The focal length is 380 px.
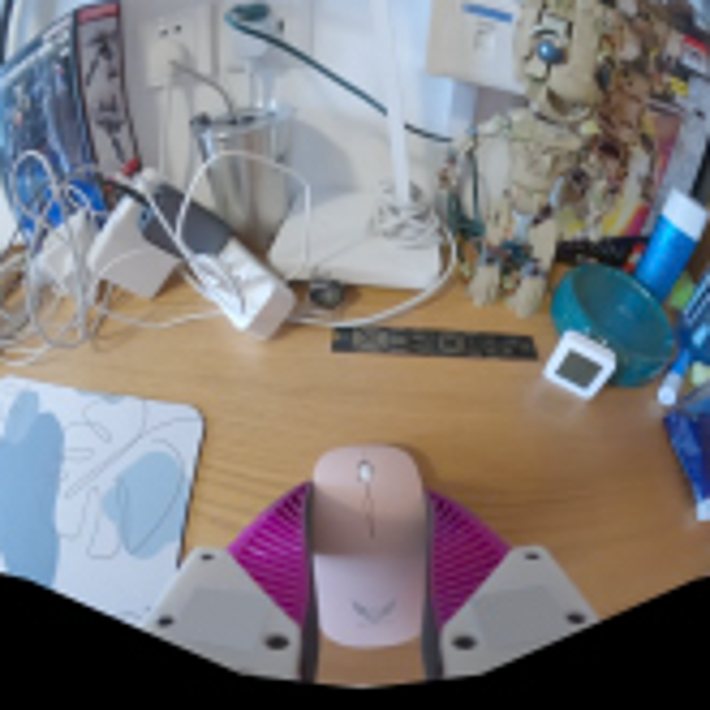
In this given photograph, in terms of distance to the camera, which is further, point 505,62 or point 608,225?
point 608,225

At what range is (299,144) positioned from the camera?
343 mm

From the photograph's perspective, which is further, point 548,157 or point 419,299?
point 419,299

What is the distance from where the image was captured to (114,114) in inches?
10.72

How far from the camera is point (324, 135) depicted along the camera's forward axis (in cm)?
33.4

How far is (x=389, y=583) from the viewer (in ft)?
0.452

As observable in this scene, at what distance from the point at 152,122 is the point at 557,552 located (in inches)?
20.83

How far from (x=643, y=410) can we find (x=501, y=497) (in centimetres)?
15.4

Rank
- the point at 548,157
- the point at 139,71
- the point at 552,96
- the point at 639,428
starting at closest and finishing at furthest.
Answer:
the point at 552,96, the point at 548,157, the point at 639,428, the point at 139,71

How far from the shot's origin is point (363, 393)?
250mm

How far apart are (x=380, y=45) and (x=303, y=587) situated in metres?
0.315

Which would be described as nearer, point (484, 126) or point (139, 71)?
point (484, 126)

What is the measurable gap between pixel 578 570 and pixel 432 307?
22.7 centimetres

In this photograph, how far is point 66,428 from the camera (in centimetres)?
22.0

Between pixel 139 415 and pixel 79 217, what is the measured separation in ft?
0.800

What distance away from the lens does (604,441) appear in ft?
0.728

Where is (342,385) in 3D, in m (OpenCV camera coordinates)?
(-0.009, 0.020, 0.254)

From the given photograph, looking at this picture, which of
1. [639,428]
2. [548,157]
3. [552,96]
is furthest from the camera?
[639,428]

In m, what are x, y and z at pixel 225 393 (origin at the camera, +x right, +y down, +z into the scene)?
(-0.089, 0.027, 0.248)

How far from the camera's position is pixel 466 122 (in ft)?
0.983

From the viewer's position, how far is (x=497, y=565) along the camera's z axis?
0.302 ft

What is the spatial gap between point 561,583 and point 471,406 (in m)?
0.171

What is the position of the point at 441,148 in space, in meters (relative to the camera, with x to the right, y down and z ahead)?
(0.085, -0.205, 0.327)
